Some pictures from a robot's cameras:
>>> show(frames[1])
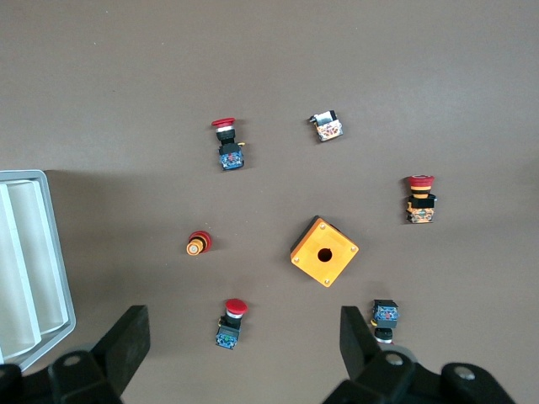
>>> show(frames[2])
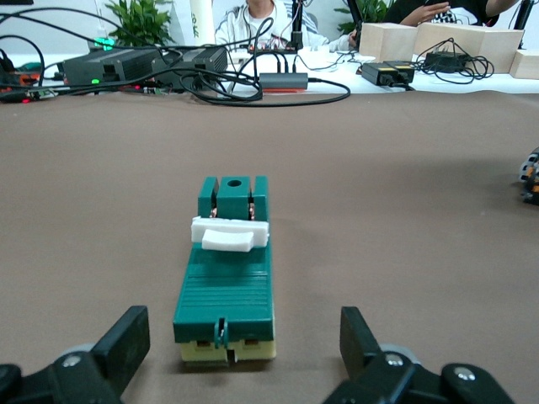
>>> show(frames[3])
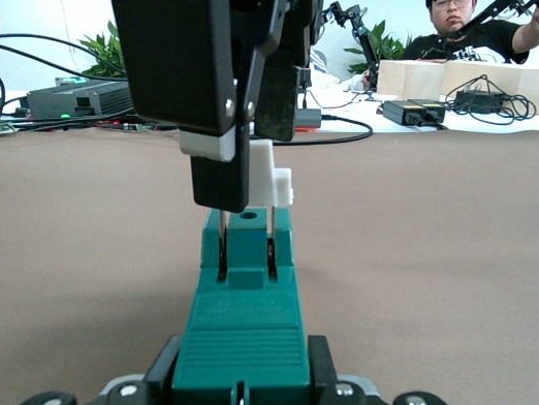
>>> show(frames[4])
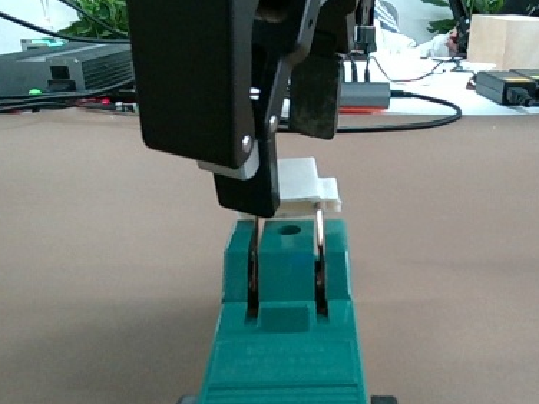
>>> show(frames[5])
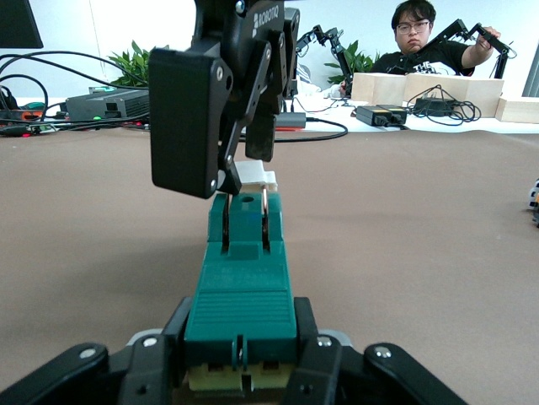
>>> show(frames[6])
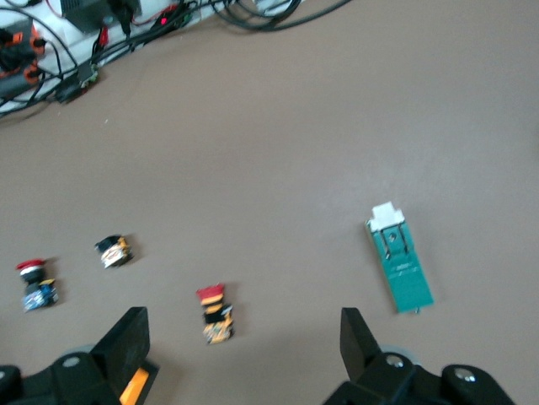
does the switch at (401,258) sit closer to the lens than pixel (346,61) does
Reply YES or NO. YES
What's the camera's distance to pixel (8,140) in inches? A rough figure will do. approx. 24 inches
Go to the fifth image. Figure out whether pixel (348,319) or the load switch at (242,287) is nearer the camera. the load switch at (242,287)
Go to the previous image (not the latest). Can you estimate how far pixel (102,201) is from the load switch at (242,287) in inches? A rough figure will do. approx. 9 inches
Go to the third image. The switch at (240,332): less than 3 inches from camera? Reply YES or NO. NO
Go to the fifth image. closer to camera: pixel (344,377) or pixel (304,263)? pixel (344,377)
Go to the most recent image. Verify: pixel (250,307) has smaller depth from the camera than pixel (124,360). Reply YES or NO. NO
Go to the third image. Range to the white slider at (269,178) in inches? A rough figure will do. approx. 7 inches
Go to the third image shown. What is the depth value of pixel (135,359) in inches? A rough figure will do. approx. 7 inches
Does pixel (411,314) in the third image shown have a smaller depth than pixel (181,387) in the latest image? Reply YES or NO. YES
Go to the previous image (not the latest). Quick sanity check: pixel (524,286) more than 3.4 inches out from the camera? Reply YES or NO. YES
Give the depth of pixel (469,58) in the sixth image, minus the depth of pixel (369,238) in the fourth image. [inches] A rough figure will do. 5 inches
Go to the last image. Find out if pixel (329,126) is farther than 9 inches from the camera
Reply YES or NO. YES
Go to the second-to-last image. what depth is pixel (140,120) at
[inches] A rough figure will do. approx. 24 inches
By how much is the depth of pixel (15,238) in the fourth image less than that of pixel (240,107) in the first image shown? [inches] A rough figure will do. 8 inches
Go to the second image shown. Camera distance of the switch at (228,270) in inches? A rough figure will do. approx. 6 inches
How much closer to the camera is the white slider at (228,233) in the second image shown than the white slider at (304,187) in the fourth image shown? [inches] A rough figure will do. 2 inches
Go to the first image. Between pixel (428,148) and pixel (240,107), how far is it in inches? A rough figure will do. approx. 12 inches
